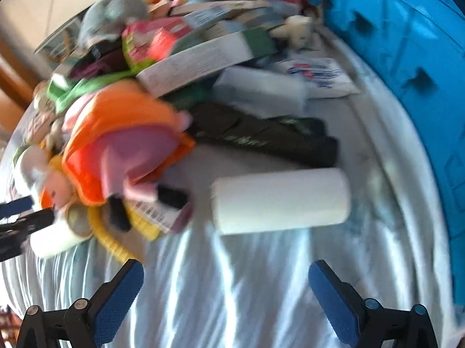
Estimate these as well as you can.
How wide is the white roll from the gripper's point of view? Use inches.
1.7
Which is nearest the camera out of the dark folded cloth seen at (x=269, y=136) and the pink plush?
pink plush
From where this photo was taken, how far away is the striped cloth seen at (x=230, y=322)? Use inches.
5.6
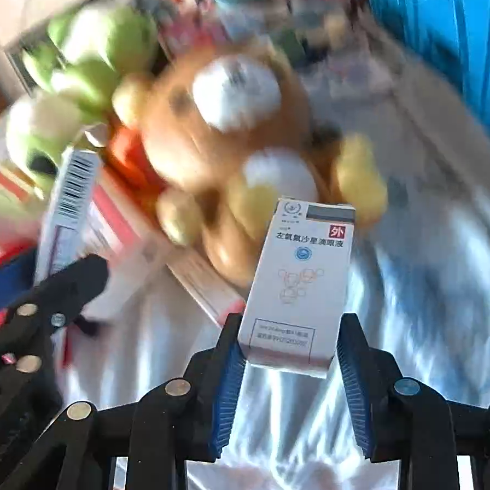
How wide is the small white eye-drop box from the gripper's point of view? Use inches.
1.2
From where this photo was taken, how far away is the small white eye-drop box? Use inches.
4.4
